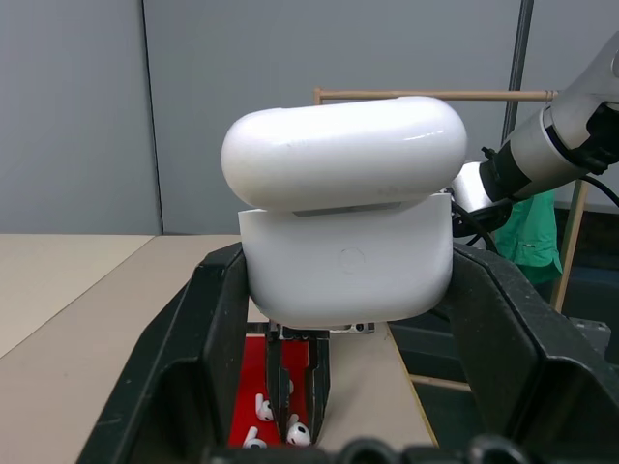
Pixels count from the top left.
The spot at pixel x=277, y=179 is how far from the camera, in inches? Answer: The spot at pixel x=277, y=179 sits about 3.0 in away.
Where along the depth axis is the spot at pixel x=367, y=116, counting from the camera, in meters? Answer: It's 0.076 m away.
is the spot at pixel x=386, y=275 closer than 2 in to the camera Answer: No.
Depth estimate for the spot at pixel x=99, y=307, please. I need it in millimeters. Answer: The depth is 425 mm.
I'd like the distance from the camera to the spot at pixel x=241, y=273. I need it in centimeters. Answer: 9.0 cm.
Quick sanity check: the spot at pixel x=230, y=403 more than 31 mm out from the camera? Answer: Yes.
